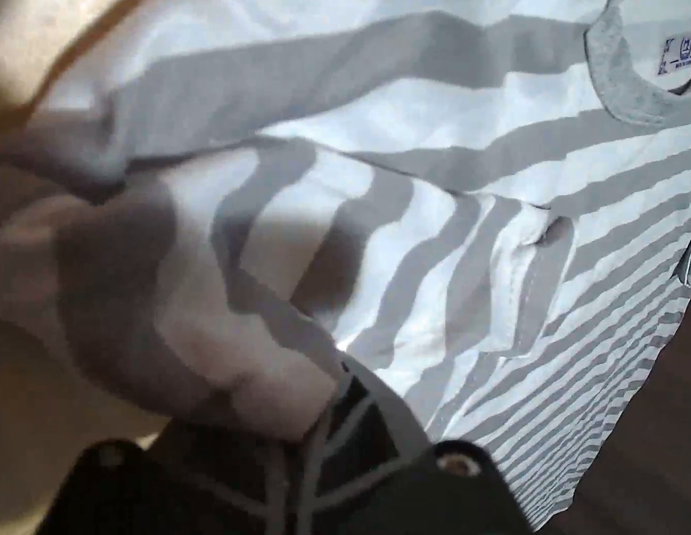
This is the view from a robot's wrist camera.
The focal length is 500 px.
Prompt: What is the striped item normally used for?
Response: Wearing on the upper body.

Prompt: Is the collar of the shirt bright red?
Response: No, the collar is grey.

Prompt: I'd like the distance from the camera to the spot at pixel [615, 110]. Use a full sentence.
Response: Relative to the camera, the spot at pixel [615, 110] sits at a depth of 0.165 m.

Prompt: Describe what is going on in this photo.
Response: A striped grey and white shirt with a plain grey collar is spread out on a surface, with one sleeve bunched up toward the camera. Dark gripper parts reach in from the bottom edge and are close to the fabric. A dark surface shows at the lower right and a tan area at the left.

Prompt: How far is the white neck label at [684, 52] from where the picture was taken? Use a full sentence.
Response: The depth of the white neck label at [684, 52] is 0.188 m.

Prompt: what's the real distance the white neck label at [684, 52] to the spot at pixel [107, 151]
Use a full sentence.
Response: The spot at pixel [107, 151] lies at a distance from the white neck label at [684, 52] of about 0.226 m.

